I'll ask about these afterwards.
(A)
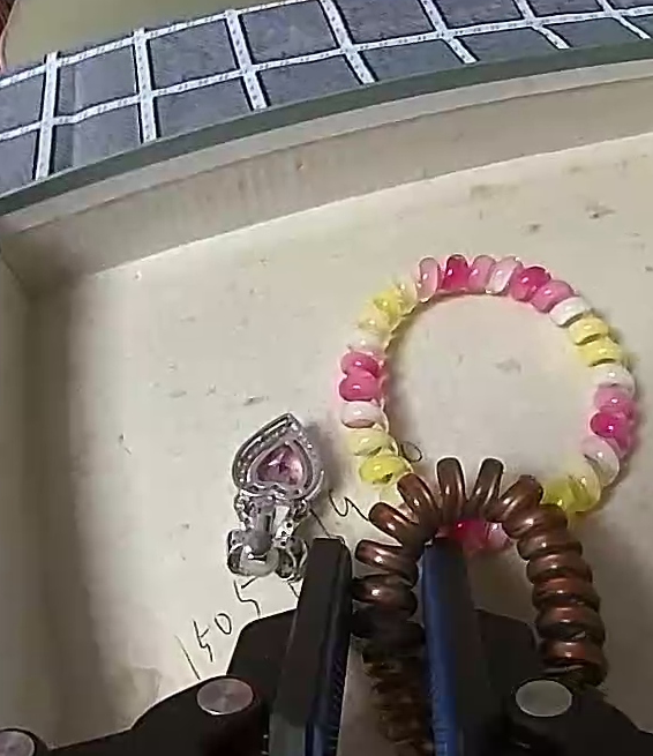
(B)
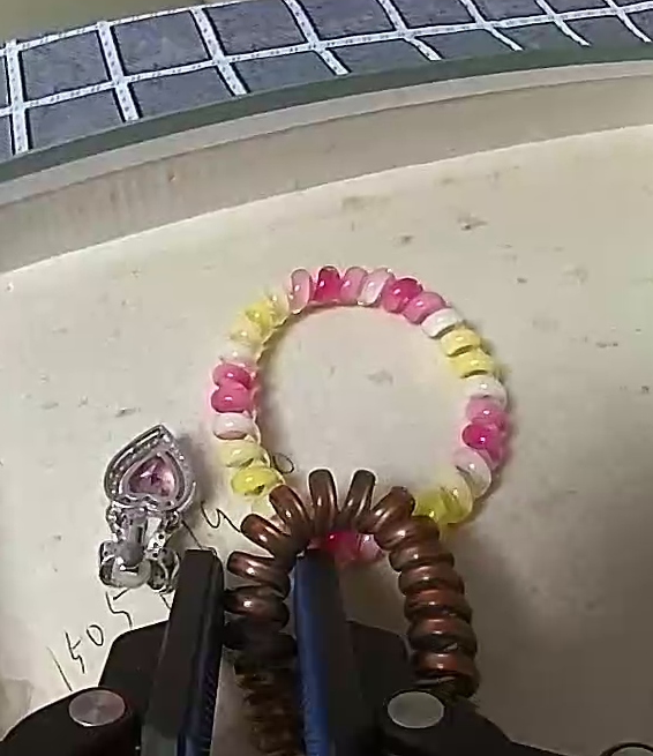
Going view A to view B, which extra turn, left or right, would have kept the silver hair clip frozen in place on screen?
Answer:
Left
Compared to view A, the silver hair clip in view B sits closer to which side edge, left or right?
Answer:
Left
